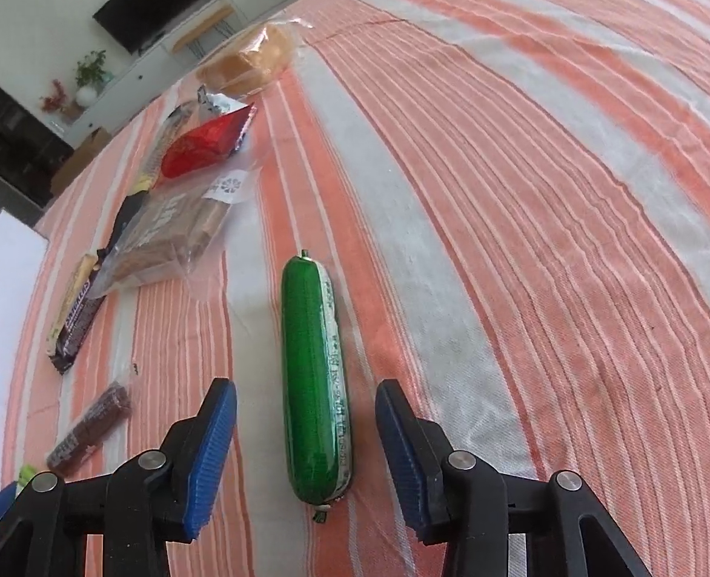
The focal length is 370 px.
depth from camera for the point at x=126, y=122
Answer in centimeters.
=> 235.2 cm
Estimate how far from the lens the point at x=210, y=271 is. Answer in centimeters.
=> 20.3 cm
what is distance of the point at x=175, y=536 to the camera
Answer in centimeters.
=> 5.8 cm
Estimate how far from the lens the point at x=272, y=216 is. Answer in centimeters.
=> 20.3 cm
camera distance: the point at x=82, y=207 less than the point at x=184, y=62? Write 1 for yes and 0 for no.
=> 1
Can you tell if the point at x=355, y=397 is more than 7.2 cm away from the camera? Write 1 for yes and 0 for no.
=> 1
